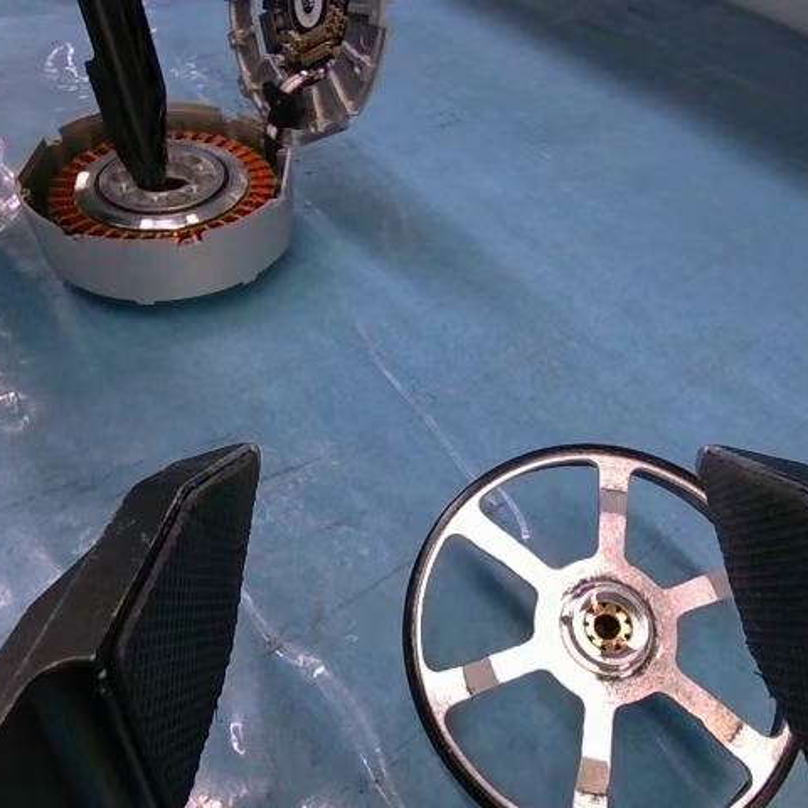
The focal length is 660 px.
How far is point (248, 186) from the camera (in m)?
0.240
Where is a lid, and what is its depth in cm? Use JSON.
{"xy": [308, 54], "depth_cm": 23.5}
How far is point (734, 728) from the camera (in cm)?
13.0
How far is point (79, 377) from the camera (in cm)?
20.9
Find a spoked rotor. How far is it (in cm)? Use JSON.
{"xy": [605, 623], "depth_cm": 13.7}
